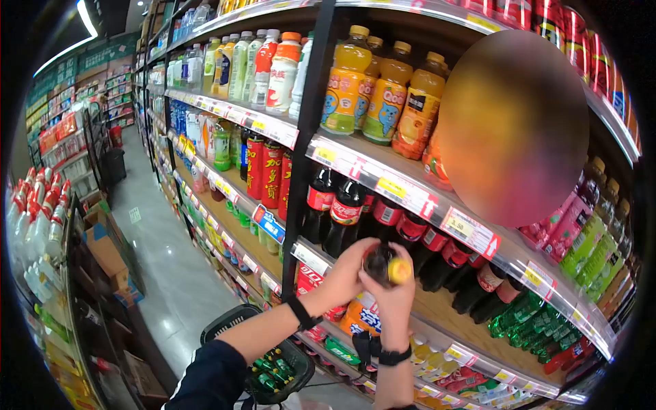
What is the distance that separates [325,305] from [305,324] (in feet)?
0.15

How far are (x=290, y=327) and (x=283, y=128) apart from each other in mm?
364

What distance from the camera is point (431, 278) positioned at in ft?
1.46

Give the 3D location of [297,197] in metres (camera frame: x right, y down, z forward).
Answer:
(-0.067, -0.025, 0.440)

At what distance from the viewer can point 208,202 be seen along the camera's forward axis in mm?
1040

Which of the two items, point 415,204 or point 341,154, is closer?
point 415,204

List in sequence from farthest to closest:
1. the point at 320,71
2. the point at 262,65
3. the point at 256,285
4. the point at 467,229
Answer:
the point at 256,285 → the point at 262,65 → the point at 320,71 → the point at 467,229

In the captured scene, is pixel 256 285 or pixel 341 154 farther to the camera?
pixel 256 285

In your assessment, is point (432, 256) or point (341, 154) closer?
point (341, 154)

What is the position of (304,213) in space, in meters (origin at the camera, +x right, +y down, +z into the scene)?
(-0.056, 0.009, 0.473)

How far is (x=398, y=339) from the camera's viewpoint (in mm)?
270

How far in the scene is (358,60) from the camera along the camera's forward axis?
0.910 ft

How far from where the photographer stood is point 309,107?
13.01 inches

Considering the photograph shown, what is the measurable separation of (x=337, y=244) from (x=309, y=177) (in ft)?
0.55

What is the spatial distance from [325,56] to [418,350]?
743 mm

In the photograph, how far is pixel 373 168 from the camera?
323 mm

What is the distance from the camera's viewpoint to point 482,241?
24.7 centimetres

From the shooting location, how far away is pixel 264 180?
0.56 m

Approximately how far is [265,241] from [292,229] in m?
0.38

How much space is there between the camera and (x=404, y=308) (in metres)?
0.28

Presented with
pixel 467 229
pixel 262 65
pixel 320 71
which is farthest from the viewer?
pixel 262 65

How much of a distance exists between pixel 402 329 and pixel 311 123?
377 millimetres

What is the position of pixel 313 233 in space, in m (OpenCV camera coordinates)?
(-0.037, 0.057, 0.502)
